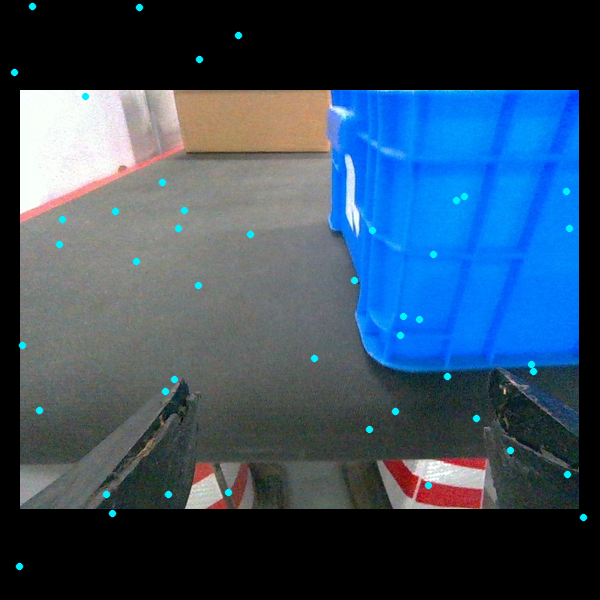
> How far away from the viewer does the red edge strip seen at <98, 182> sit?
Depth: 31.4 in.
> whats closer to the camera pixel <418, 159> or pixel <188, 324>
Pixel <418, 159>.
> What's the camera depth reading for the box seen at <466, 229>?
It's roughly 7.0 in from the lens.
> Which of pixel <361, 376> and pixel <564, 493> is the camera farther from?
The farther one is pixel <361, 376>.
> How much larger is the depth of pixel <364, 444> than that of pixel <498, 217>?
1.6 in farther.
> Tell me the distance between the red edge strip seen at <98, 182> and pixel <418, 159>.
My estimate is 33.8 in.
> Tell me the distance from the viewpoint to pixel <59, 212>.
It's about 23.7 in away.
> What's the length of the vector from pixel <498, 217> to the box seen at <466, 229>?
Close to 0.6 in.
